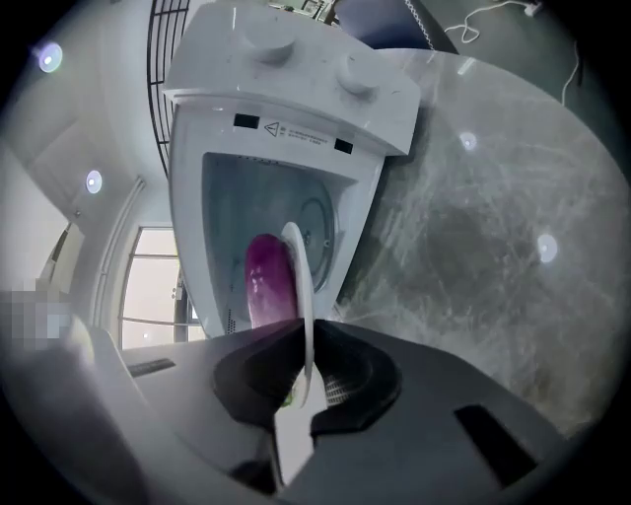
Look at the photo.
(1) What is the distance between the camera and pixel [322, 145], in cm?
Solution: 13.9 centimeters
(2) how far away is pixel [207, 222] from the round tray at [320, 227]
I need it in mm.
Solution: 182 millimeters
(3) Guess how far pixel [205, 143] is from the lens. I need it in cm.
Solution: 9.8 centimeters
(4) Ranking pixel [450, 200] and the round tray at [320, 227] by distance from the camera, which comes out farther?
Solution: the round tray at [320, 227]
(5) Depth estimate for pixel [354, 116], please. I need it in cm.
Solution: 10.9 centimeters
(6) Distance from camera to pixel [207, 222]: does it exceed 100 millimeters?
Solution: yes
